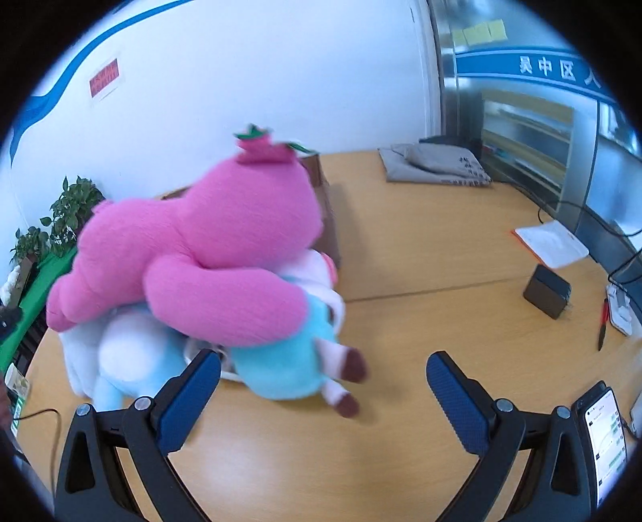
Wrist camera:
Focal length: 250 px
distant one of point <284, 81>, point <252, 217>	Point <284, 81>
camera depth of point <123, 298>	178 millimetres
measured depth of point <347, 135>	865 millimetres
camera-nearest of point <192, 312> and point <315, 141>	Point <192, 312>
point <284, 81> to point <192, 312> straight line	947 millimetres
